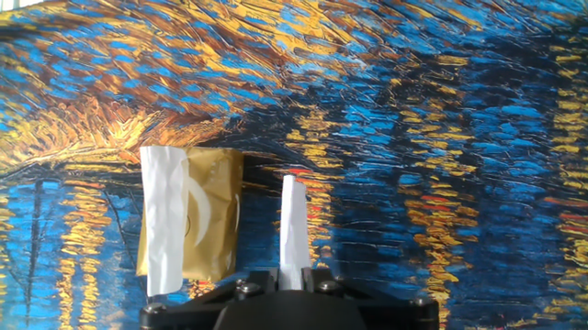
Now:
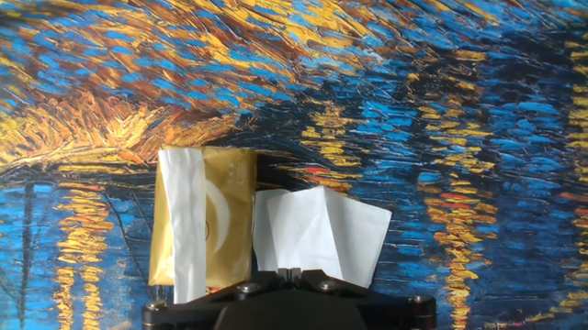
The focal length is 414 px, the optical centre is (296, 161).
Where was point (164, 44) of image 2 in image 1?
[162, 53]
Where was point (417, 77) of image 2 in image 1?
[399, 82]
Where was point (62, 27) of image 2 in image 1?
[72, 39]
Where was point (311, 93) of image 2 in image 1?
[297, 97]
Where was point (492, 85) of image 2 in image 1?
[475, 89]
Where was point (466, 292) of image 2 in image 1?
[446, 295]
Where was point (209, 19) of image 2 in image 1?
[204, 29]
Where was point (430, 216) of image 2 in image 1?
[410, 218]
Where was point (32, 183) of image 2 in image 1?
[41, 180]
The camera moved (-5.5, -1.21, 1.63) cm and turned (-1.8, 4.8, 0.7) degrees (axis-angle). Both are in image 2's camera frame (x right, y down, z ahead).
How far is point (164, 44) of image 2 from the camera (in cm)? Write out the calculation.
In image 1: (162, 53)
Lens distortion: small
With the camera's turn undone = (162, 53) rotated by (1.8, -4.8, -0.7) degrees = (120, 37)
Disparity in x = 120 - 164 = -44 px
Pixels from centre = 120 - 296 = -176 px
Depth = (focal length * move right - pixels from centre * move ahead) / disparity = (414 * (-5.5) - (-176) * 1.63) / (-44) = (-2277 - (-286.88)) / (-44) = -1990.12 / (-44) = 45.2 cm
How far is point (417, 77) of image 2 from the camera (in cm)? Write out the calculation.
In image 1: (399, 82)
Lens distortion: small
With the camera's turn undone = (399, 82) rotated by (1.8, -4.8, -0.7) degrees = (362, 69)
Disparity in x = 362 - 417 = -55 px
Pixels from centre = 362 - 296 = 66 px
Depth = (focal length * move right - pixels from centre * move ahead) / disparity = (414 * (-5.5) - 66 * 1.63) / (-55) = (-2277 - 107.58) / (-55) = -2384.58 / (-55) = 43.4 cm
